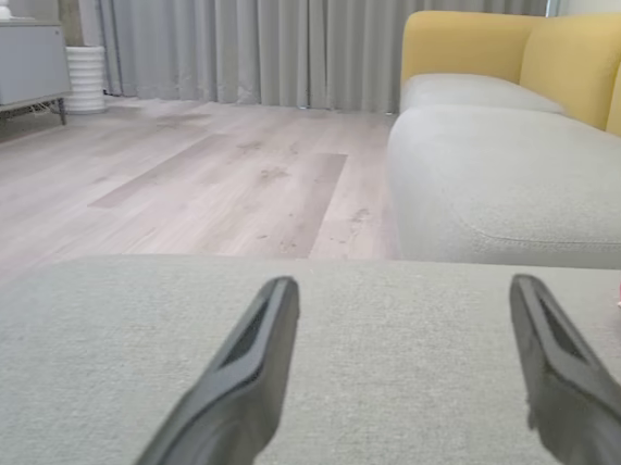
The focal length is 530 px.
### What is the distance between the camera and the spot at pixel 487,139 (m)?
1.01 m from the camera.

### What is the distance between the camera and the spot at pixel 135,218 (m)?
1.63 m from the camera.

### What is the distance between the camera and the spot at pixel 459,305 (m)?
0.37 m from the camera.

